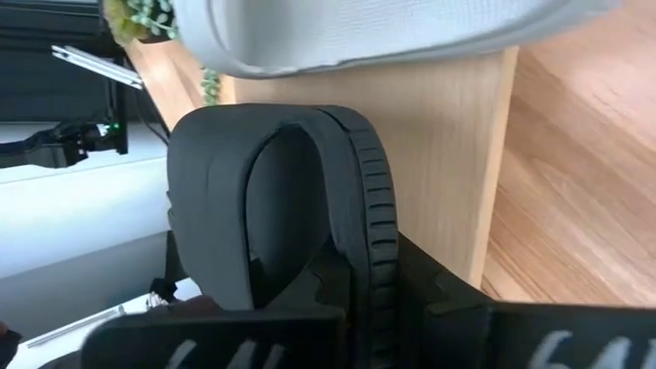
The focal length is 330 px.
(1) Pick the nearer of the spot at x=479, y=293 and the spot at x=507, y=253.
Solution: spot at x=479, y=293
(2) between the spot at x=608, y=47 and the spot at x=36, y=147 which is further from camera
Solution: spot at x=36, y=147
(3) what depth is the spot at x=29, y=293 at
Give it in centimetres. Leave out the unit.
Solution: 315.4
(4) What's the distance to the spot at x=460, y=81 from the camera position? Give it in centimetres. Leave out the unit.
Solution: 12.3
